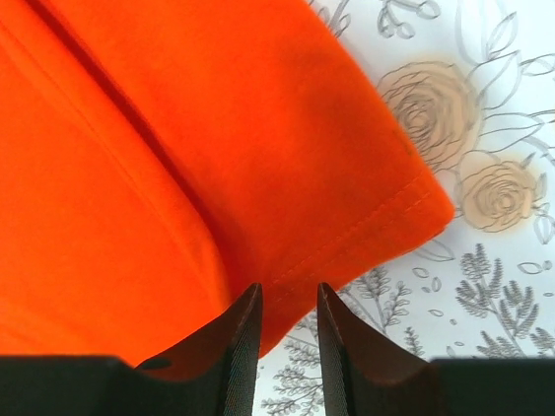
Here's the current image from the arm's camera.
Is the gripper pointing at the bright orange-red t-shirt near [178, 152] tightly enough, meaning within 2.7 centimetres? No
Depth to the bright orange-red t-shirt, please. Answer in a sentence. The bright orange-red t-shirt has a depth from the camera of 13.9 centimetres.
